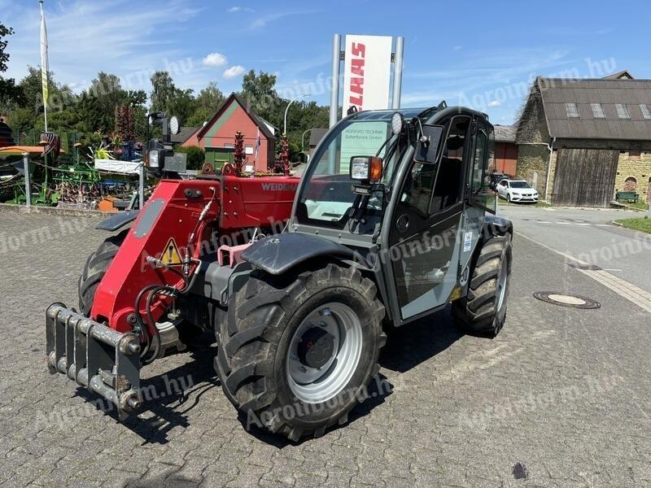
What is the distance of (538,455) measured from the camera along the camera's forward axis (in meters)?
3.29

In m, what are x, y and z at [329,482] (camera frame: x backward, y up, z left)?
(-2.92, -1.38, -0.02)

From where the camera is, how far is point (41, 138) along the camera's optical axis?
16.0 metres

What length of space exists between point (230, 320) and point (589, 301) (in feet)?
20.8

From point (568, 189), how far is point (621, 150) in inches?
168

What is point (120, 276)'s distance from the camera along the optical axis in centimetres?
343

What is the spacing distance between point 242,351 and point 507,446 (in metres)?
1.90

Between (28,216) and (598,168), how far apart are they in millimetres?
32337

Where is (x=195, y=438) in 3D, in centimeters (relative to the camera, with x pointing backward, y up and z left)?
(-330, -127, 85)

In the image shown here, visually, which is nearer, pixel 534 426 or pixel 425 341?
pixel 534 426

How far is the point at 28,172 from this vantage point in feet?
45.5

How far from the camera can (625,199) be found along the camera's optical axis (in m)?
32.7

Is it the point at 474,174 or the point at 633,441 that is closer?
the point at 633,441

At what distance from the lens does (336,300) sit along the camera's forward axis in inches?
130

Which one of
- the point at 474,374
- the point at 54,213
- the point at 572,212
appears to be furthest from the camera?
the point at 572,212

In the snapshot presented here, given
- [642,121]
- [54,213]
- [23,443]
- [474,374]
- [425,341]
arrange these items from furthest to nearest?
1. [642,121]
2. [54,213]
3. [425,341]
4. [474,374]
5. [23,443]

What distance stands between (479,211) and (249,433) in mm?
3234

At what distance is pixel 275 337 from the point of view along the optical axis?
2980 millimetres

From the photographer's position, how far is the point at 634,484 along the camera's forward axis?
3.04 metres

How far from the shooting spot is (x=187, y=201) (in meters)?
3.74

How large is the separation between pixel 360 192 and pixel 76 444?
2.48m

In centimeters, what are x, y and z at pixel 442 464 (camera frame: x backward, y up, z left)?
(-315, -138, -73)

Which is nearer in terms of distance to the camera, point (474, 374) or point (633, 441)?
point (633, 441)
